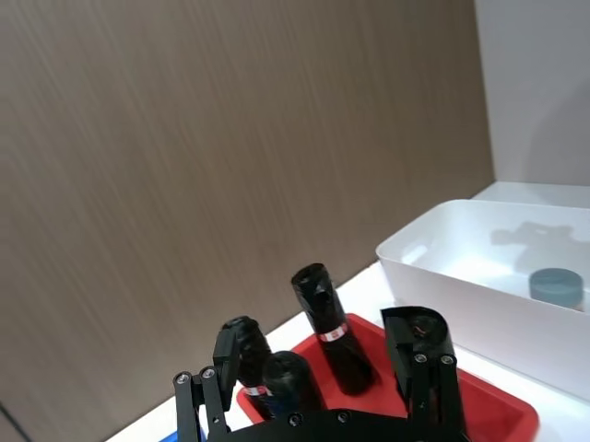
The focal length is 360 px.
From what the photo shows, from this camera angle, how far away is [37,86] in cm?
40.4

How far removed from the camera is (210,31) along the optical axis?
1.615 ft

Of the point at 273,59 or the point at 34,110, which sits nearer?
the point at 34,110

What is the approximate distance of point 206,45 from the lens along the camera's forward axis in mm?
493

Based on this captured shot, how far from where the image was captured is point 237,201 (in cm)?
54.8

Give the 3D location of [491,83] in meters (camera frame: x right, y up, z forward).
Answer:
(0.426, 0.291, 0.786)

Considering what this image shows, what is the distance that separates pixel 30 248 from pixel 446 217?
1.900 feet

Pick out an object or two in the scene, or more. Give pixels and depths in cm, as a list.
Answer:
- white box (442, 265): 59.2 cm

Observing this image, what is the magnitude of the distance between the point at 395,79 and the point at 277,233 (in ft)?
1.193

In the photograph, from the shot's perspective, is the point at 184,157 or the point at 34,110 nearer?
the point at 34,110

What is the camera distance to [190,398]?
0.496 ft

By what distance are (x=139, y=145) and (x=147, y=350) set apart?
284 millimetres

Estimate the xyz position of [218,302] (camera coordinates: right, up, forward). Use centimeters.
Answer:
(-12.0, -13.1, 55.4)

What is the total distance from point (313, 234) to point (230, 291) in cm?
17.1

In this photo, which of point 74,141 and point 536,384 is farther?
point 74,141

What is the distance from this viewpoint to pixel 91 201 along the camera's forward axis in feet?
1.467

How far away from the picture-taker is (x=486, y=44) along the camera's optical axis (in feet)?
2.510

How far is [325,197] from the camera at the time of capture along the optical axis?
632 mm
